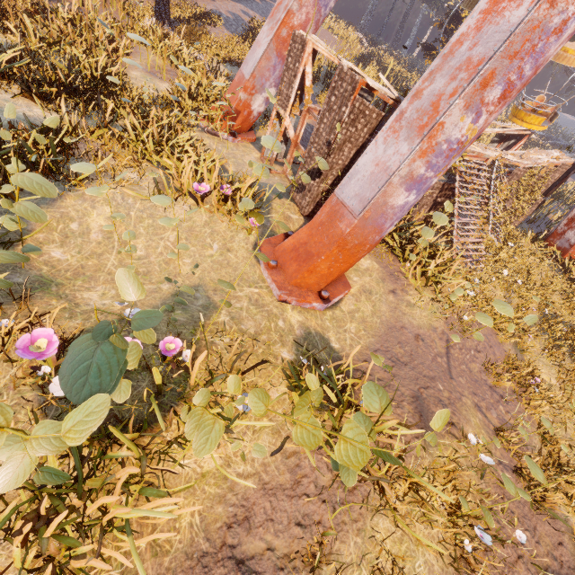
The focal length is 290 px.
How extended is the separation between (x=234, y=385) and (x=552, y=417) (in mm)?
9404

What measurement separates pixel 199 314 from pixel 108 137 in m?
6.08

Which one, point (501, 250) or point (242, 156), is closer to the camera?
point (242, 156)

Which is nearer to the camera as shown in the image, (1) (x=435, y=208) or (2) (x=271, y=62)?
(2) (x=271, y=62)

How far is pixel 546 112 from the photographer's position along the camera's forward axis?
41.5ft

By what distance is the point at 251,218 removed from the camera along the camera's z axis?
7.20m

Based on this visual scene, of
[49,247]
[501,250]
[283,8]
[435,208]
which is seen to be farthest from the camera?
[501,250]

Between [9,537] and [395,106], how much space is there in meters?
10.1

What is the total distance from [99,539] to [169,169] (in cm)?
831

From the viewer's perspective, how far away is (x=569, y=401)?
8.48 m

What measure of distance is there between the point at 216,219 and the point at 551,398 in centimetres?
1082

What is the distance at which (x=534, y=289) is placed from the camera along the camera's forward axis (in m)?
11.8

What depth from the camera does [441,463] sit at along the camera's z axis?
16.8ft

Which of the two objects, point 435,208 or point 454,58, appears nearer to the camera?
point 454,58

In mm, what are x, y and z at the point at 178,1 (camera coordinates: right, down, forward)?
(-6900, -18087, 18172)

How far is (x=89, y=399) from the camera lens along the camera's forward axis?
6.22 feet

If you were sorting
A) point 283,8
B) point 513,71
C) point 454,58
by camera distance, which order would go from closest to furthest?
point 513,71
point 454,58
point 283,8

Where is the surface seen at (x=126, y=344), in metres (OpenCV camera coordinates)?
(-0.95, 0.34, 1.70)

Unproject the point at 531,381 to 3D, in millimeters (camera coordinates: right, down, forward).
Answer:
(6854, 2638, 8078)

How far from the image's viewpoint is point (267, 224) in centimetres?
811

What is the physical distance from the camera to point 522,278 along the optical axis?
1138 cm

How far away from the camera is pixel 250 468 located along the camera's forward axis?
4480mm

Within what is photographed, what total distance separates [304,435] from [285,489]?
1.76 metres
